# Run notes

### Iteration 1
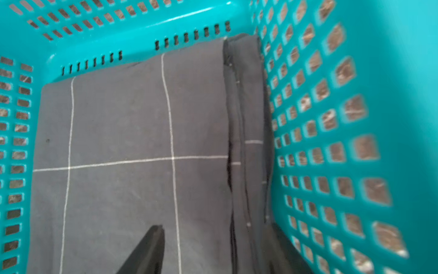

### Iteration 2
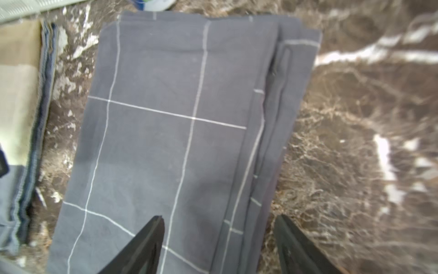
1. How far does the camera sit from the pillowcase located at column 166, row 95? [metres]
about 0.127 meters
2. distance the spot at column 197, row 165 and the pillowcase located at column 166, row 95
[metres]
about 0.060 meters
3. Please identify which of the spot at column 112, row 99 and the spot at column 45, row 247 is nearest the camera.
the spot at column 112, row 99
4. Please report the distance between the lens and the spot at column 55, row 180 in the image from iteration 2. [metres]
about 0.186 meters
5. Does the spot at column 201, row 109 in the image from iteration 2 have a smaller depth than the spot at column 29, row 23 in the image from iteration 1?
yes
